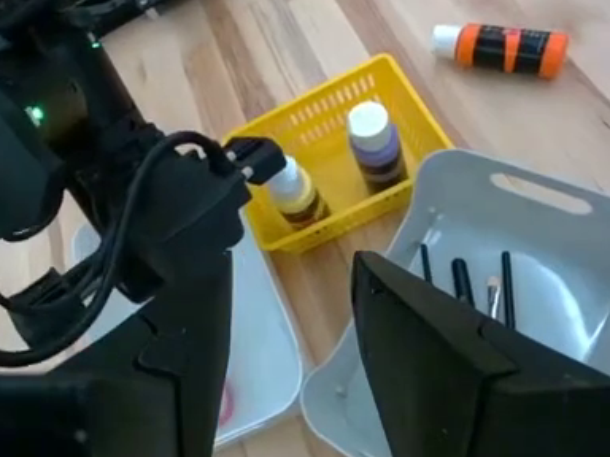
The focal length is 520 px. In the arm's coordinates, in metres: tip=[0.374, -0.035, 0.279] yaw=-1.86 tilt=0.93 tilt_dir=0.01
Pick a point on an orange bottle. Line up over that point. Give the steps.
Orange bottle: pixel (502, 46)
Where the gripper would land: (418, 411)
Gap right in the image ≈ 0.107 m
Gap up in the image ≈ 0.258 m
Image right, in the arm's axes = (cos(yaw), sin(yaw)) = (cos(-1.86), sin(-1.86)) = (-0.285, -0.958)
Image up, in the arm's axes = (-sin(yaw), cos(yaw)) = (0.958, -0.285)
Move = gap right · image right + gap up · image up = 0.107 · (-0.285, -0.958) + 0.258 · (0.958, -0.285) = (0.217, -0.176) m
Goal = tip + move = (0.374, -0.035) + (0.217, -0.176) = (0.591, -0.211) m
Length of the move = √(0.217² + (-0.176)²) = 0.279 m
Lined up already (within 0.02 m)? 0.279 ≥ 0.02, so no
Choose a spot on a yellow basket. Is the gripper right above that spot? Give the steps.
Yellow basket: pixel (328, 105)
Where the gripper would land: (418, 411)
Gap right in the image ≈ -0.034 m
Gap up in the image ≈ 0.234 m
Image right, in the arm's axes = (cos(yaw), sin(yaw)) = (cos(-1.86), sin(-1.86)) = (-0.285, -0.958)
Image up, in the arm's axes = (-sin(yaw), cos(yaw)) = (0.958, -0.285)
Move = gap right · image right + gap up · image up = -0.034 · (-0.285, -0.958) + 0.234 · (0.958, -0.285) = (0.234, -0.034) m
Goal = tip + move = (0.374, -0.035) + (0.234, -0.034) = (0.608, -0.069) m
Length of the move = √(0.234² + (-0.034)²) = 0.236 m
Lined up (within 0.02 m)? 0.236 ≥ 0.02, so no
